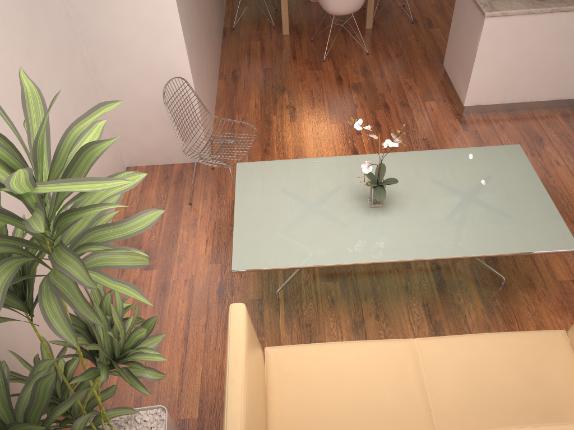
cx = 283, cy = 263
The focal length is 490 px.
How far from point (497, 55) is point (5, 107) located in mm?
3619

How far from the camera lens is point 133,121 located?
3.90 meters

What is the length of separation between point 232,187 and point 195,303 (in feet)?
3.79

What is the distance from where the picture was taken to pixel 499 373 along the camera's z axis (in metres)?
2.33

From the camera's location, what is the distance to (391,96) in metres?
4.72

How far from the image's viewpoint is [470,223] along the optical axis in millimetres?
2796

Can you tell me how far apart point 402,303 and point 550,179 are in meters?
1.73

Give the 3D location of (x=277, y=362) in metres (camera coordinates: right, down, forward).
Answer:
(-0.03, 0.49, 2.45)

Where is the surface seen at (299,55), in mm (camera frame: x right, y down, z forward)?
(170, -2240, 5340)

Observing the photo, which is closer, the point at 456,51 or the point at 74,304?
the point at 74,304

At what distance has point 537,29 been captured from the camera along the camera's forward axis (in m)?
3.89

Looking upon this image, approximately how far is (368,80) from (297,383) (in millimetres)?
3595

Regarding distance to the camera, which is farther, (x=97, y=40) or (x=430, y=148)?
(x=430, y=148)

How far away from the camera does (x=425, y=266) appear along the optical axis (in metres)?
3.33

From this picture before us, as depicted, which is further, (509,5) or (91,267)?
(509,5)

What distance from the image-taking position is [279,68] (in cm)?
518

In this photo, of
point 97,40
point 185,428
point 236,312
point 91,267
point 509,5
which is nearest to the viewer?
point 91,267

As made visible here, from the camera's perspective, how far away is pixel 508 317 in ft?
9.96

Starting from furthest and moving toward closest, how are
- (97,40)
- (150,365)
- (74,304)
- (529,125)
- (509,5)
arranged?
(529,125) → (509,5) → (97,40) → (150,365) → (74,304)

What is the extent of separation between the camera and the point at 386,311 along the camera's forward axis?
10.2 ft

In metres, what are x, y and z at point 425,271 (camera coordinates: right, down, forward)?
(0.95, 0.06, 3.31)

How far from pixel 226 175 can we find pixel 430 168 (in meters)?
1.70

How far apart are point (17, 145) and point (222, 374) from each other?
1.65 m
